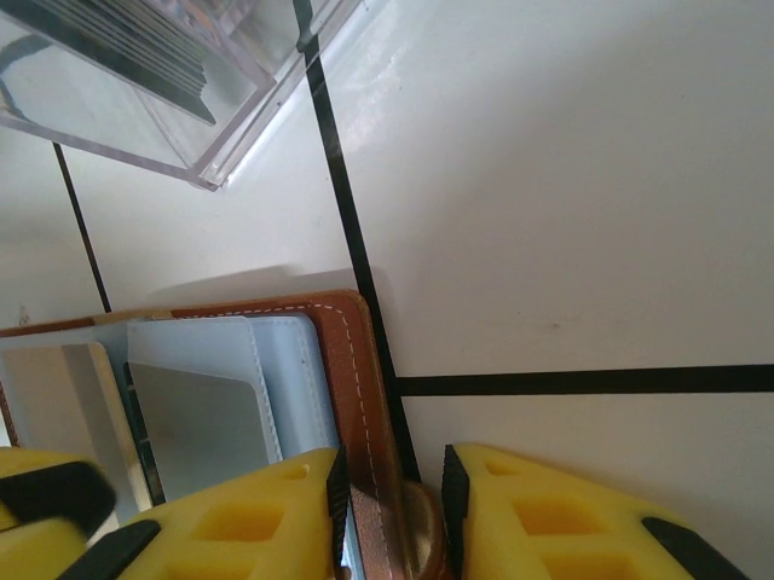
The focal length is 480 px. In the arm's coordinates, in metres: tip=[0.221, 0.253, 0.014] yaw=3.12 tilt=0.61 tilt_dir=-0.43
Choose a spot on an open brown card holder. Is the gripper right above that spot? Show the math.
Open brown card holder: at (351, 363)
Where the gripper would land: (397, 471)
Offset right in the picture: about -0.008 m
Offset up in the picture: about 0.021 m
Picture right, in the arm's axes = (cos(yaw), sin(yaw)) = (cos(3.12), sin(3.12)) = (-1.000, 0.022)
Picture up, in the arm's axes = (-sin(yaw), cos(yaw)) = (-0.022, -1.000)
Move = offset right * picture right + offset up * picture up = -0.008 * (-1.000, 0.022) + 0.021 * (-0.022, -1.000) = (0.008, -0.021) m
Goal = tip + move = (0.221, 0.253) + (0.008, -0.021) = (0.229, 0.232) m
Length of the move = sqrt(0.008^2 + (-0.021)^2) = 0.022 m
Lined up (within 0.02 m)? 0.022 >= 0.02, so no
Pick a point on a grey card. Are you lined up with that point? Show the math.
Grey card: at (200, 423)
Where the gripper would land: (397, 471)
Offset right in the picture: about -0.049 m
Offset up in the picture: about 0.000 m
Picture right, in the arm's axes = (cos(yaw), sin(yaw)) = (cos(3.12), sin(3.12)) = (-1.000, 0.022)
Picture up, in the arm's axes = (-sin(yaw), cos(yaw)) = (-0.022, -1.000)
Move = offset right * picture right + offset up * picture up = -0.049 * (-1.000, 0.022) + 0.000 * (-0.022, -1.000) = (0.049, -0.001) m
Goal = tip + move = (0.221, 0.253) + (0.049, -0.001) = (0.270, 0.252) m
Length of the move = sqrt(0.049^2 + (-0.001)^2) = 0.049 m
Lined up (within 0.02 m)? 0.049 >= 0.02, so no
